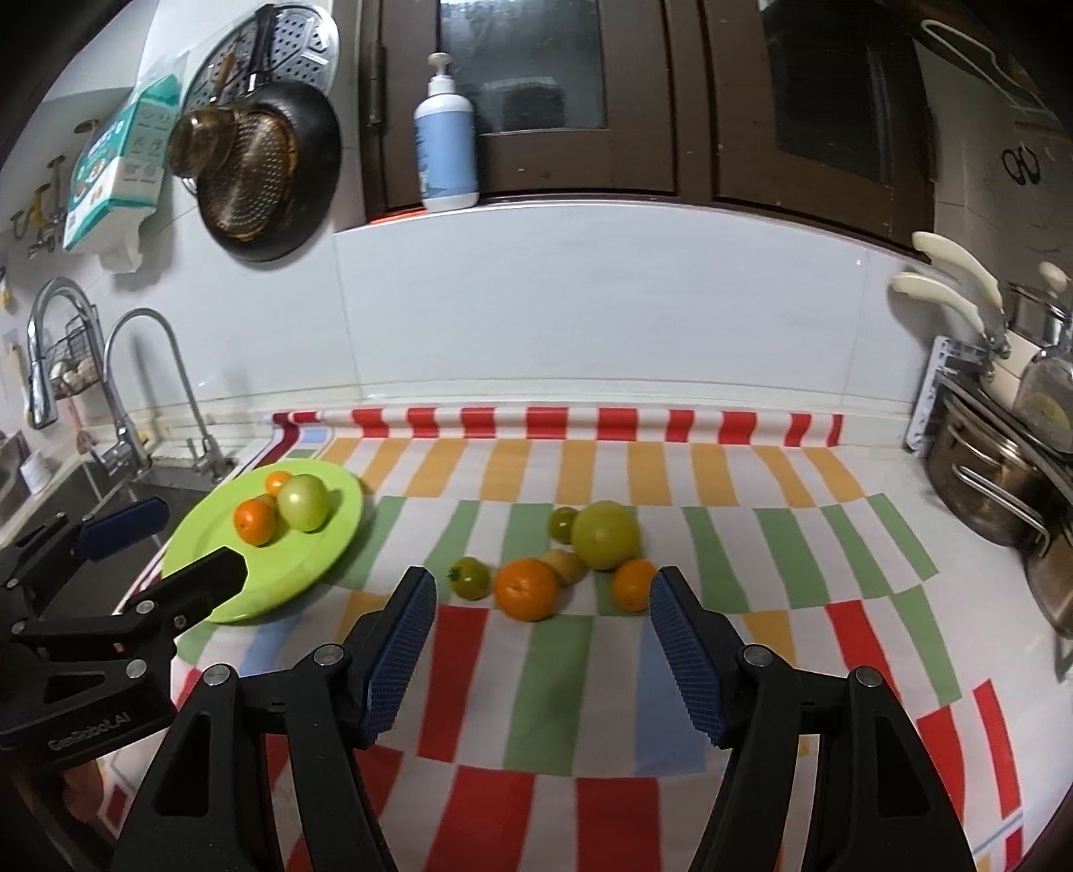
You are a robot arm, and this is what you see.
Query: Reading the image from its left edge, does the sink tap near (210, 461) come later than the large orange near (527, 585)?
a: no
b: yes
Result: a
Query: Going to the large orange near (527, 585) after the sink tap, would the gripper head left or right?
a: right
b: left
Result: a
